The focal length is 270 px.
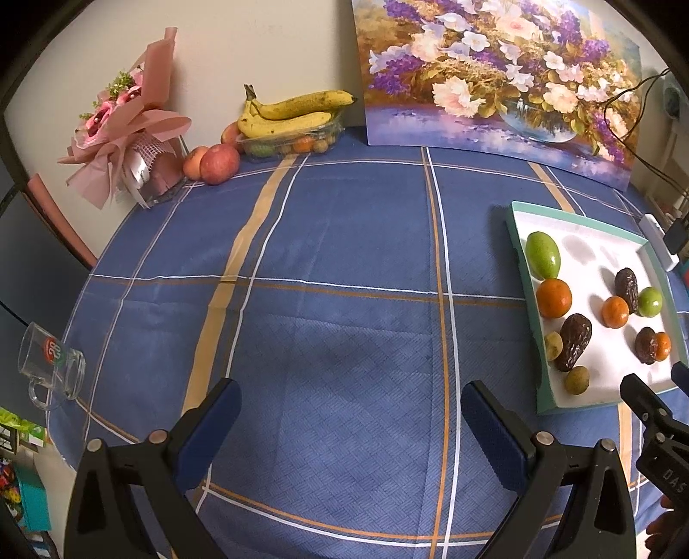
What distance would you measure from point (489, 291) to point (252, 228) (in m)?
0.29

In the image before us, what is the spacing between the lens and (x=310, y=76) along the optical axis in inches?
13.97

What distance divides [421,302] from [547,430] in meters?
0.17

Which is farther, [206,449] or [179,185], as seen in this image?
[179,185]

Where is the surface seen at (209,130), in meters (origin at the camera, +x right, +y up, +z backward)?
(-0.314, 0.389, -0.445)

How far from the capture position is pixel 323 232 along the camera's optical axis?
293 millimetres

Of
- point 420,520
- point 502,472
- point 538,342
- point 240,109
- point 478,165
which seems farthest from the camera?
point 240,109

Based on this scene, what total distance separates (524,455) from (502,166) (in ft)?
1.42

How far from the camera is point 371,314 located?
0.768 ft

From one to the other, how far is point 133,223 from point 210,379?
0.45 metres

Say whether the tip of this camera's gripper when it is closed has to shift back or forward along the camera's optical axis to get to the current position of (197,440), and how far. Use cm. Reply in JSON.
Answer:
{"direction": "back", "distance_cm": 6.5}

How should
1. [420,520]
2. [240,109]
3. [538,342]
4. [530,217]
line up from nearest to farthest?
[420,520] < [538,342] < [530,217] < [240,109]

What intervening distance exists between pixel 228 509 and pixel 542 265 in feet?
1.20

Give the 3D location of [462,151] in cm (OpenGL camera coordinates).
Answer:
(19.4, 25.5, -36.4)

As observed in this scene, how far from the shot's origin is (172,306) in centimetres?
26.7

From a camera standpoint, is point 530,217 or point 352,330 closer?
point 352,330

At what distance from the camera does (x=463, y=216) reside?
28.2 centimetres

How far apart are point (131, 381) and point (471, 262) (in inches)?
16.04

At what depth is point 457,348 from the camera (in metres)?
0.21

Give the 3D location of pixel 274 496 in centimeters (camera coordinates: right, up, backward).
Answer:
(-5.7, -15.3, -16.0)

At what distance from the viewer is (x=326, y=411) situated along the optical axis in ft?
0.64

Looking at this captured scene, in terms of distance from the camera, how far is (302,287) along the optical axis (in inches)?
10.14

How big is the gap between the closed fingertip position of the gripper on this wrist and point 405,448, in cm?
9.6

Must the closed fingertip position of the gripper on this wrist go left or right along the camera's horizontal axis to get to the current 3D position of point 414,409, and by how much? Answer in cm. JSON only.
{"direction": "right", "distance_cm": 5.1}

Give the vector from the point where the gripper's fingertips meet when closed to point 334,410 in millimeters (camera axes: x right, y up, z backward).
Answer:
(-10, -50, -64)

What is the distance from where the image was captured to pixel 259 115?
15.06 inches
